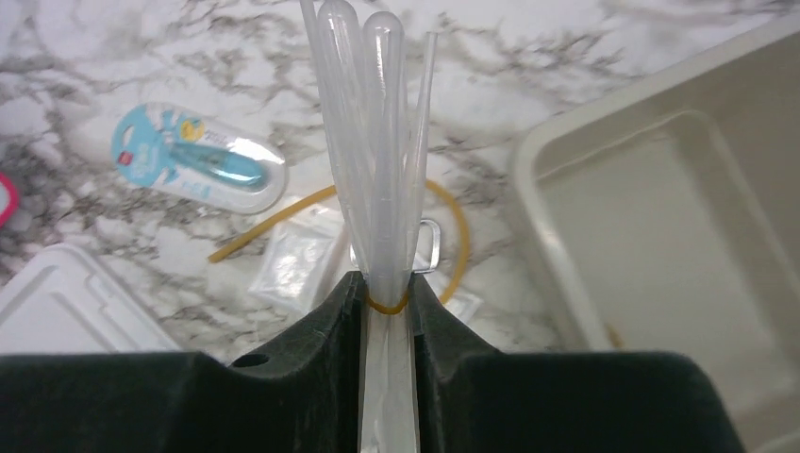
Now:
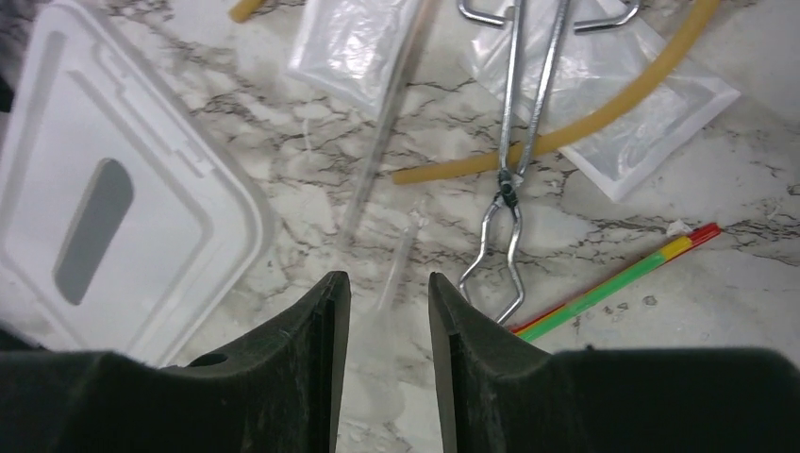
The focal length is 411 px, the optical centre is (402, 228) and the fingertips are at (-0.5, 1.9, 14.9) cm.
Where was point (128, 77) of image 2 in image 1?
[113, 297]
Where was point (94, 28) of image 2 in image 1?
[89, 264]
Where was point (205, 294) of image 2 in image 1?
out of view
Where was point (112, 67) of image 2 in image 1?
[101, 291]
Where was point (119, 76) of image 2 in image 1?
[106, 297]
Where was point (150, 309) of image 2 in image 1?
out of view
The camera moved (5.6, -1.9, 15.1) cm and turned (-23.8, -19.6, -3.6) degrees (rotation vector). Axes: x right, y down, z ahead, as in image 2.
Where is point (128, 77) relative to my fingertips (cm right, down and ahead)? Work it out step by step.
In image 1: (113, 297)
Lens distortion: small
Without the rotation = (113, 297) rotated by (23.8, 19.6, 3.6) degrees = (287, 113)
Parallax in x = 287 - 128 = 159 px
Pixels from centre = 287 - 402 = -115 px
Depth = (focal length · move right - pixels from centre · move ahead) / parallax = (411 · 5.6 - (-115) · 15.1) / 159 = (2301.6 - (-1736.5)) / 159 = 4038.1 / 159 = 25.4 cm
Right of the camera ≈ -17.2 cm
Down from the camera ≈ -9.5 cm
From the fingertips = (right, down, depth) - fingertips = (-17.2, -9.5, 25.4) - (-0.5, 1.9, 14.9) = (-16.7, -11.4, 10.5) cm
Would the fingertips close on that exact spot? no
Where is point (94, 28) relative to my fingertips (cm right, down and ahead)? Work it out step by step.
In image 1: (89, 264)
Lens distortion: small
Without the rotation = (89, 264) rotated by (23.8, 19.6, 3.6) degrees = (265, 82)
Parallax in x = 265 - 94 = 171 px
Pixels from centre = 265 - 402 = -137 px
Depth = (focal length · move right - pixels from centre · move ahead) / parallax = (411 · 5.6 - (-137) · 15.1) / 171 = (2301.6 - (-2068.7)) / 171 = 4370.3 / 171 = 25.6 cm
Right of the camera ≈ -19.5 cm
Down from the camera ≈ -12.7 cm
From the fingertips = (right, down, depth) - fingertips = (-19.5, -12.7, 25.6) - (-0.5, 1.9, 14.9) = (-19.0, -14.6, 10.7) cm
Would the fingertips close on that exact spot? no
